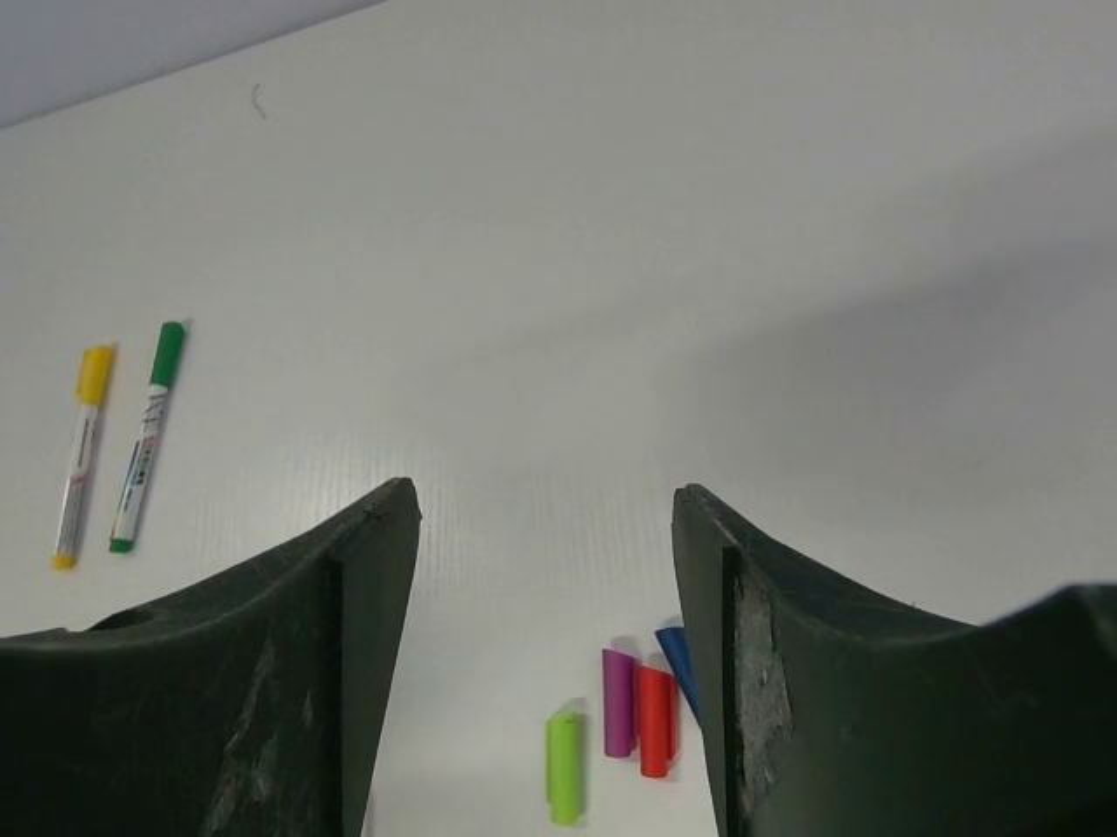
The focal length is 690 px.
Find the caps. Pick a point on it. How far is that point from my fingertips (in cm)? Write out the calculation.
Where the fingertips would meet: pixel (557, 491), depth: about 14.9 cm
Caps: pixel (620, 715), depth: about 27.9 cm
Ahead = object depth - fingertip depth = 27.9 - 14.9 = 13.0 cm
Right of the fingertips: about 2.3 cm
Down from the fingertips: about 10.7 cm
Straight-line distance = sqrt(ahead^2 + right^2 + down^2) = sqrt(13.0^2 + 2.3^2 + 10.7^2) = 17.0 cm
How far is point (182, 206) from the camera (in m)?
0.465
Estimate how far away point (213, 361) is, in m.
0.412
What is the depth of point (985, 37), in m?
0.336
